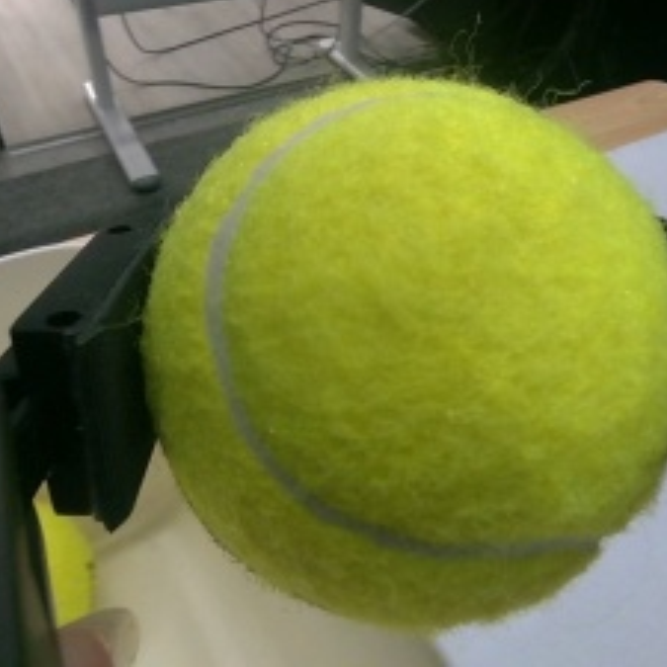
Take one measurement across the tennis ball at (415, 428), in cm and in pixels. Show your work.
Actual span ≈ 5.2 cm
Edge pixels: (415, 81), (415, 629)
Span in pixels = 629 - 81 = 548 px
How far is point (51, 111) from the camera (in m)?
1.797
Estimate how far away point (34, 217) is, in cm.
146.7
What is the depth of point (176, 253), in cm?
6.2
